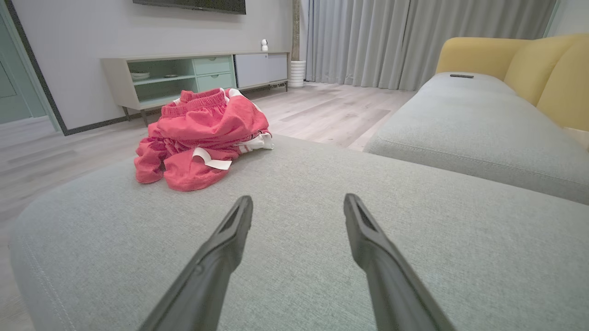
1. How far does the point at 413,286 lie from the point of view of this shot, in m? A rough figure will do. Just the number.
0.06
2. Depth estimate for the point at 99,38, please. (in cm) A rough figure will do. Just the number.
163
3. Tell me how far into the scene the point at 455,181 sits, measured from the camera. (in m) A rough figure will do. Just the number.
0.34
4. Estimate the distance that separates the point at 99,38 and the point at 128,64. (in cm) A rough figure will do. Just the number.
26
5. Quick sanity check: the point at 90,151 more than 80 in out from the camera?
No
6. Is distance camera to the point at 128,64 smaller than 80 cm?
No
